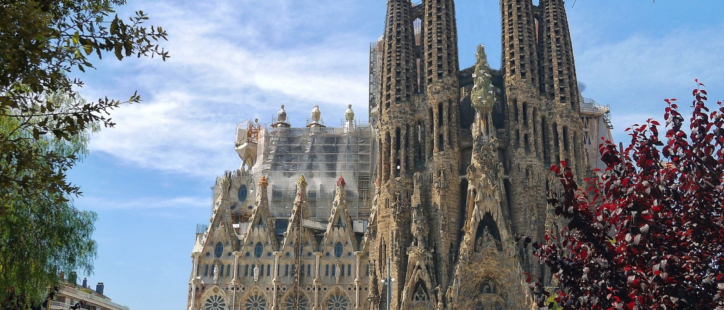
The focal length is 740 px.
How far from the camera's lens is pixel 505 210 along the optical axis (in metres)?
47.8

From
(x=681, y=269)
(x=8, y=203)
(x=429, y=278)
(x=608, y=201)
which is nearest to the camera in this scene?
(x=681, y=269)

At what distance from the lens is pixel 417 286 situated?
152ft

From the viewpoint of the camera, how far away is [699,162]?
12062 millimetres

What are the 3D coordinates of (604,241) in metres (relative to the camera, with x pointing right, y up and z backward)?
(4.39, -1.57, -13.38)

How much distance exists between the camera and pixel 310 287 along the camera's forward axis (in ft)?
178

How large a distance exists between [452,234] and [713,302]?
37.5 meters

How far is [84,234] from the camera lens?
75.4 feet

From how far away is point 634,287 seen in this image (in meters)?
11.5

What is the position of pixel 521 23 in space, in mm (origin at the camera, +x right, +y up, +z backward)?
(11436, 9384, -52906)

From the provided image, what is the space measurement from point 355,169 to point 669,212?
160 feet

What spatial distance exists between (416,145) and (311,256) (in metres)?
11.6

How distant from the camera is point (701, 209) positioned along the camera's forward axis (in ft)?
38.2

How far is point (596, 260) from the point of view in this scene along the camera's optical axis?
13047 millimetres

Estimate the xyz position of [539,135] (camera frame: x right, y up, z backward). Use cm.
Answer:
(1209, 134, -5041)

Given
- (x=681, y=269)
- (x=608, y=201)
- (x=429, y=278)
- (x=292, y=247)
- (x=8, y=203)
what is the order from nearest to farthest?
(x=681, y=269), (x=608, y=201), (x=8, y=203), (x=429, y=278), (x=292, y=247)

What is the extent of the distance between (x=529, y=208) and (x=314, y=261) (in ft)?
54.4

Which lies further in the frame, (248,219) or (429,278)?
(248,219)

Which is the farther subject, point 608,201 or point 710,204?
point 608,201

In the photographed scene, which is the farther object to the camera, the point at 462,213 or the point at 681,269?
the point at 462,213

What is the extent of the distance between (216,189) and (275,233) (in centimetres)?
804

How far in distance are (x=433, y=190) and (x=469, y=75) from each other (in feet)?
35.6

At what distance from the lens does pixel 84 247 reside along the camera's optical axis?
905 inches
